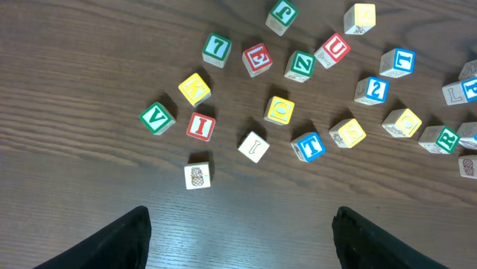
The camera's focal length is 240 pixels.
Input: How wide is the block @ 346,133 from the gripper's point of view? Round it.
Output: Roughly 4 cm
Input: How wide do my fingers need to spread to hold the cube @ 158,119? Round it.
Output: Roughly 3 cm
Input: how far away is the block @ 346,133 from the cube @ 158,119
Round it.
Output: Roughly 25 cm
